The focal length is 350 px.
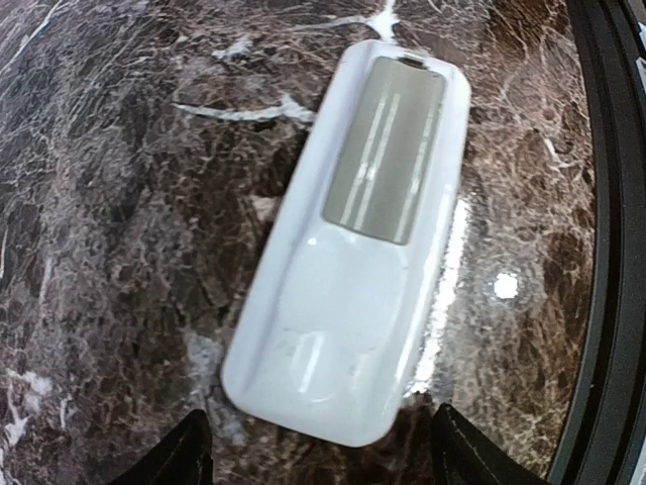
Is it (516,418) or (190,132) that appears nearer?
(516,418)

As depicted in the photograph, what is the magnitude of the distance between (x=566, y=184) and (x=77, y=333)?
0.200 m

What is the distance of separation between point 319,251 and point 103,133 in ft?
0.353

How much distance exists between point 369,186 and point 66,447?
0.465 ft

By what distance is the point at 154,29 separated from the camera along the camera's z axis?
0.452 feet

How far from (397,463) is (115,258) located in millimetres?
117

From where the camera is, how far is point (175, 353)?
102 millimetres

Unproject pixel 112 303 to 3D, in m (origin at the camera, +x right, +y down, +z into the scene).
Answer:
(-0.070, 0.021, 0.105)

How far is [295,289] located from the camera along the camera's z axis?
87 millimetres

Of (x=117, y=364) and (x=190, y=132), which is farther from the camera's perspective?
(x=190, y=132)

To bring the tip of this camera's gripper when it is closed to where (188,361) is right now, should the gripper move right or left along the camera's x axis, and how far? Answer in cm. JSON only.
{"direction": "left", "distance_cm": 4.3}

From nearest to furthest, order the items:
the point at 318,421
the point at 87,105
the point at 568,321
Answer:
the point at 318,421, the point at 568,321, the point at 87,105

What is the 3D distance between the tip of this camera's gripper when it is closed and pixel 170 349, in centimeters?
5.4

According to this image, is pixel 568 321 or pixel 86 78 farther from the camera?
pixel 86 78

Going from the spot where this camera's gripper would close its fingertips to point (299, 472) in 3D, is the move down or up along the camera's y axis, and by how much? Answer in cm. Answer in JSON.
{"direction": "down", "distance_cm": 1.7}

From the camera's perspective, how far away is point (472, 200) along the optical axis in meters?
0.114

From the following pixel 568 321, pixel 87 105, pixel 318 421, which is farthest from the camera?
pixel 87 105

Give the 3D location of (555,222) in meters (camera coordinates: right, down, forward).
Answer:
(0.094, -0.008, 0.112)

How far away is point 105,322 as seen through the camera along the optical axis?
10.4cm

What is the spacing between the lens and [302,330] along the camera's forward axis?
0.086 metres

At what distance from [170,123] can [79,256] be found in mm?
62

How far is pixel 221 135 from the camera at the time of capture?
0.396ft

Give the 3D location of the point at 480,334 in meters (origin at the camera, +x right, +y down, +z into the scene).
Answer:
(0.055, 0.030, 0.102)

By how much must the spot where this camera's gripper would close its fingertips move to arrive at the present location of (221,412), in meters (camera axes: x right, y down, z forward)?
(-0.032, -0.001, 0.005)

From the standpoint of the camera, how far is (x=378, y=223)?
0.291 ft

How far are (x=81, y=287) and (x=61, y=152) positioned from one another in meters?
0.064

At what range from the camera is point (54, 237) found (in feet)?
0.365
